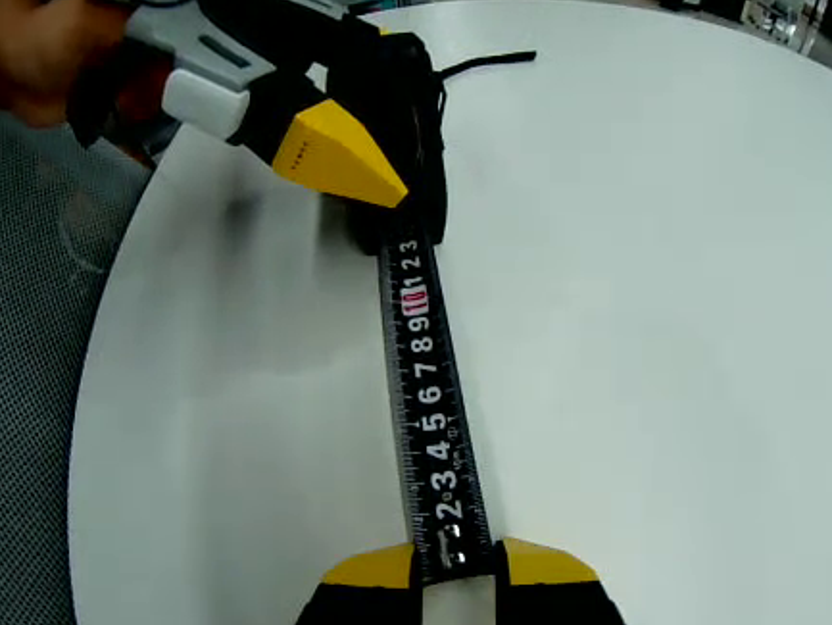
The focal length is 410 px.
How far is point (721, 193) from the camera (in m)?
0.196
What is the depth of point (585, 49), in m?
0.291
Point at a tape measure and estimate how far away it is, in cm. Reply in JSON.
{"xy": [442, 493], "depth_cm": 11.9}
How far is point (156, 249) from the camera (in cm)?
20.1
